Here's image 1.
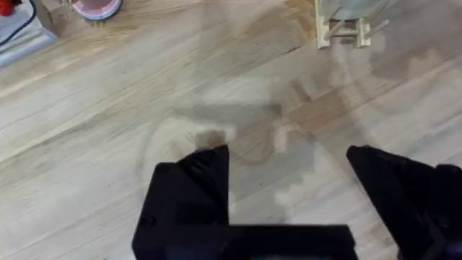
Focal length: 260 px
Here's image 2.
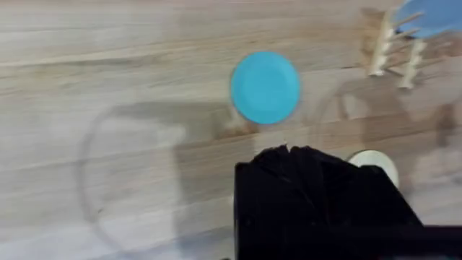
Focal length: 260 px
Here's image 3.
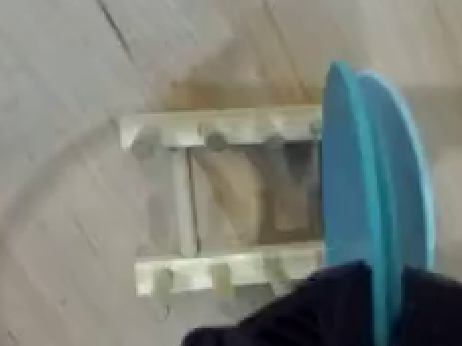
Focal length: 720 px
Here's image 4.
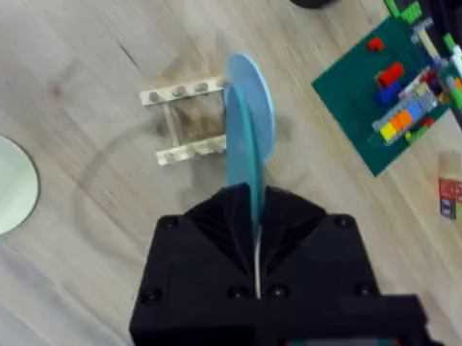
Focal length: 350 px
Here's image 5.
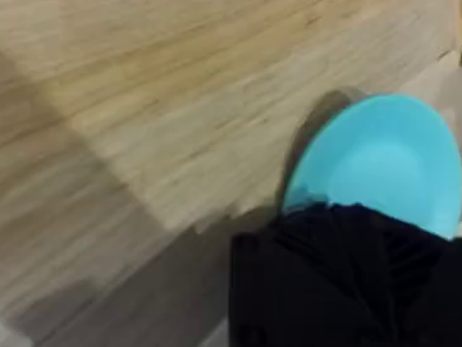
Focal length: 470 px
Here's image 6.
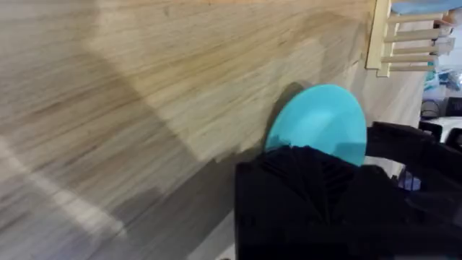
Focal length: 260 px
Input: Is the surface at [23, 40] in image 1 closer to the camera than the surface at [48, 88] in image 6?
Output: Nope.
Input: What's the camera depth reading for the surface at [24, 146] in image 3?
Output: 351 mm.
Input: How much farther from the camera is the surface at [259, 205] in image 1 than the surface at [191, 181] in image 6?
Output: 283 mm.
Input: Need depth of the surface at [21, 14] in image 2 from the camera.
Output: 361 mm.
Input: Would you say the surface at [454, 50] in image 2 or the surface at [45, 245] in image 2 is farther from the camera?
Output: The surface at [454, 50] in image 2.
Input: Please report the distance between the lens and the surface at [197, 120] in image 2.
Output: 408 mm.
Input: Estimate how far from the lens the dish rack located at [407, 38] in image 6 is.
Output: 337 mm.
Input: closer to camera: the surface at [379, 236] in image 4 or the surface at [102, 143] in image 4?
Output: The surface at [102, 143] in image 4.
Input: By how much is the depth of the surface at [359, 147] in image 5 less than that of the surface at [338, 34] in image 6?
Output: 73 mm.
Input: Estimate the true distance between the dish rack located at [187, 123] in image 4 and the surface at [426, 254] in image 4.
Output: 413 mm.
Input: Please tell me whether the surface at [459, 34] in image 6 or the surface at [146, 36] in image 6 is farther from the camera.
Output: The surface at [459, 34] in image 6.
